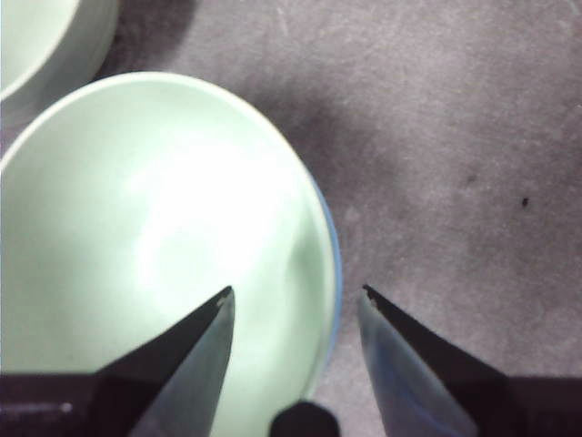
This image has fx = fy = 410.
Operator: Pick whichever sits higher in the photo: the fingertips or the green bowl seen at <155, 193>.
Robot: the green bowl seen at <155, 193>
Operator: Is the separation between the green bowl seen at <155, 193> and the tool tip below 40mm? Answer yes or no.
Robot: no
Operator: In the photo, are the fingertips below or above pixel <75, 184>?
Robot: below
